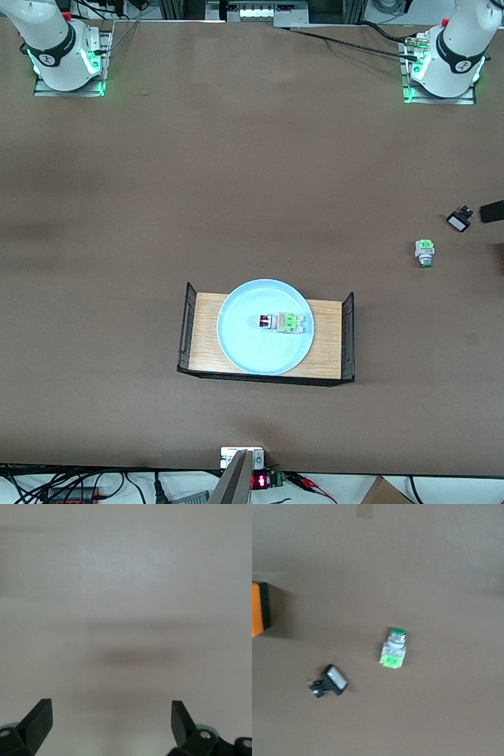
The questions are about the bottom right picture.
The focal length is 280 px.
Please estimate the real-world length of the green-tipped switch at (394, 648), taking its longest visible dimension. In millimeters, please. Digits only.
69

What's the grasp width for the green-tipped switch at (394, 648) (millimeters)? Digits only.
39

